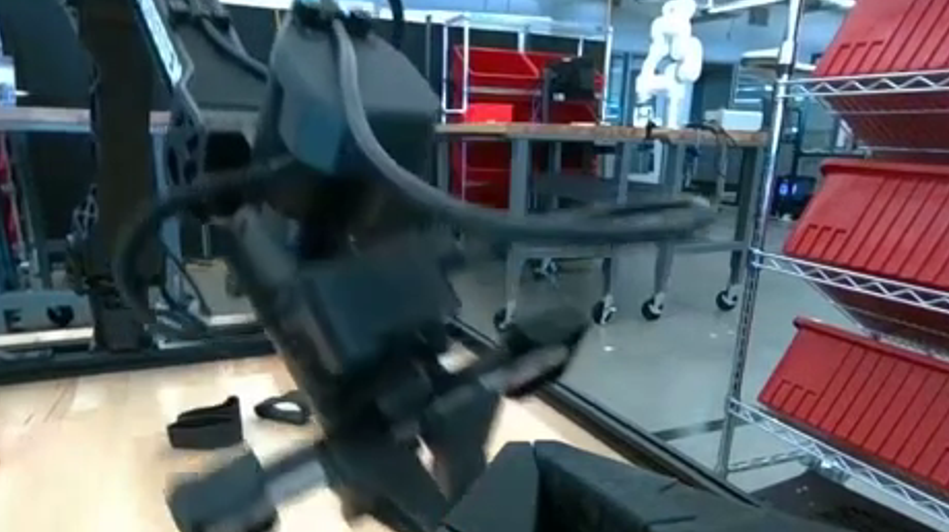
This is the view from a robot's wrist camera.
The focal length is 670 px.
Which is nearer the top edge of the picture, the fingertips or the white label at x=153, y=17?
the white label at x=153, y=17
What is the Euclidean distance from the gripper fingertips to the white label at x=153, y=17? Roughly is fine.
376mm
